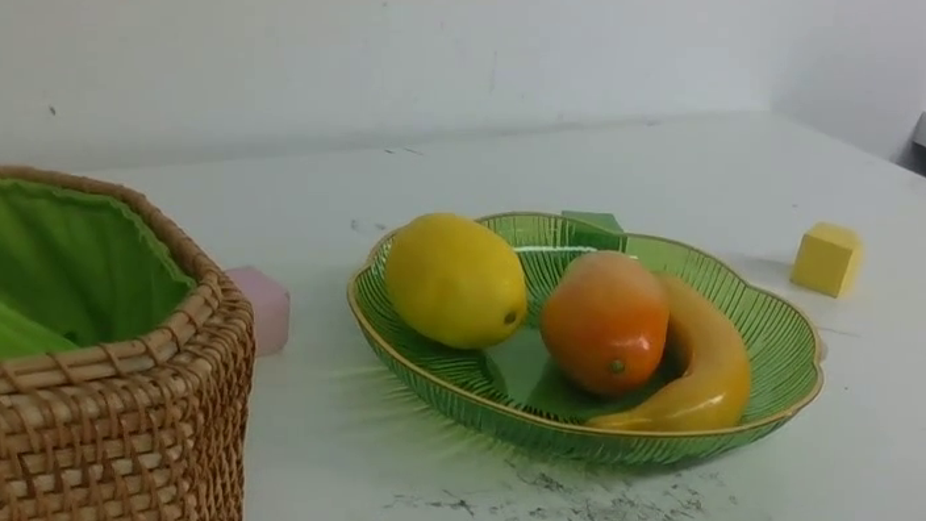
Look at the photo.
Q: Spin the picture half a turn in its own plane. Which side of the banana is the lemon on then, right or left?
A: Right
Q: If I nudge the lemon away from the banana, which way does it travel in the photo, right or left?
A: Left
